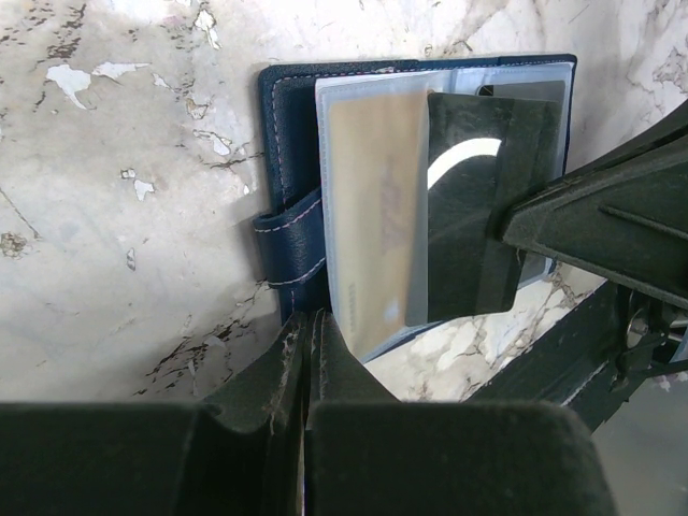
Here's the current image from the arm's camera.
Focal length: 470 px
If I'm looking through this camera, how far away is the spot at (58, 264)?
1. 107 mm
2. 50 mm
1

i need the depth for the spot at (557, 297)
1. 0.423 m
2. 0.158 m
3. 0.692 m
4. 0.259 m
4

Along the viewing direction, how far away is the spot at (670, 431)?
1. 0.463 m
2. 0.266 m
1

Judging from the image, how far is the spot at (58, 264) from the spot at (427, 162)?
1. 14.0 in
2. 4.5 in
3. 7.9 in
2

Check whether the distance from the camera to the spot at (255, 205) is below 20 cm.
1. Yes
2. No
1

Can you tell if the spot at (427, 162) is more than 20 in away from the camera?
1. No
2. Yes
1

